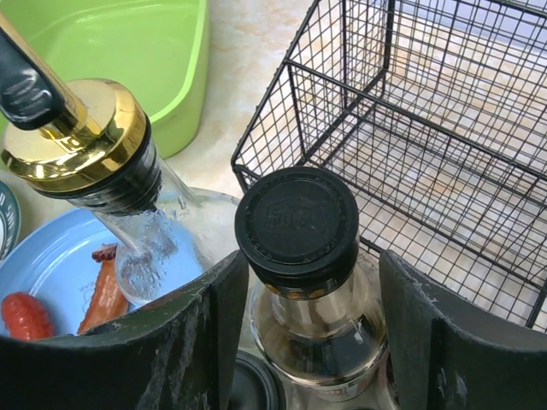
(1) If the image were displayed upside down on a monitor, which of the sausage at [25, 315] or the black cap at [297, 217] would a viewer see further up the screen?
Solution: The sausage.
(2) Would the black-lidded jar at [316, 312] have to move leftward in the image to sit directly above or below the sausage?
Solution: Yes.
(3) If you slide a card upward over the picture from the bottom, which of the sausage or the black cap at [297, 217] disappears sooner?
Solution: The sausage.
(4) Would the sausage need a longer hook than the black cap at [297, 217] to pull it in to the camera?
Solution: Yes.
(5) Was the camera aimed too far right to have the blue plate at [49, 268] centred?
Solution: Yes.
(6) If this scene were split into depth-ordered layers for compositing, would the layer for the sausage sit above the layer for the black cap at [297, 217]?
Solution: No.
